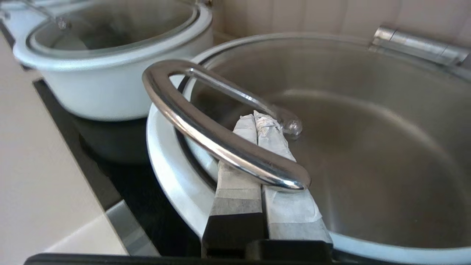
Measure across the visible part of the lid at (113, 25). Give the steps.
True size ≈ 28.8 cm
Opposite edges: (27, 41), (197, 11)
Size in the image = √((197 - 27)² + (41 - 11)²) = 173 px
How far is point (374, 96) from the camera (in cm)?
30.8
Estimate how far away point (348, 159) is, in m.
0.276
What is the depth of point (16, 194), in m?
0.303
